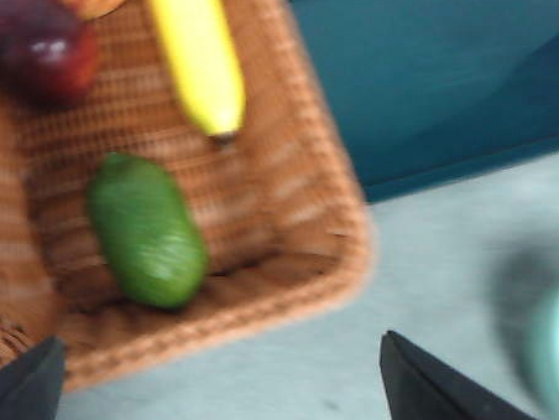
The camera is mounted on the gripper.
What length does the avocado have?
Answer:
8.5 centimeters
Edge to edge, how wide is the avocado?
Answer:
4.8 centimeters
Between the banana seen at (189,30) and the maroon fruit seen at (36,45), how far is it?
Answer:
8.2 centimeters
